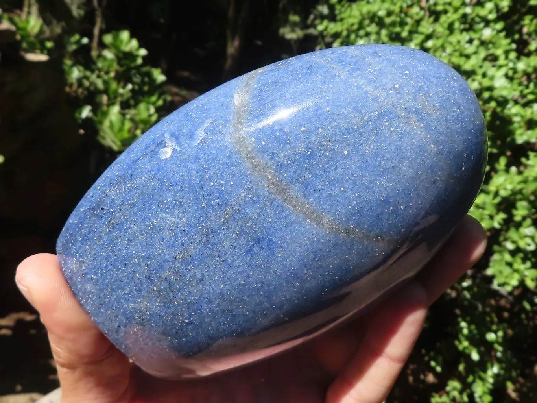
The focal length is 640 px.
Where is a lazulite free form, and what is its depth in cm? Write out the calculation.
Location: (276, 206)
Opposite edges: (86, 309), (476, 99)
Apparent size = sqrt((476 - 86)^2 + (309 - 99)^2) = 443 px
Real size ≈ 13.5 cm
Depth = focal length * real size / apparent size = 640 * 13.5 / 443 = 19.5 cm
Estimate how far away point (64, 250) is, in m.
0.203
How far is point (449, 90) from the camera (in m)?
0.198
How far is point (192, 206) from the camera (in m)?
0.193
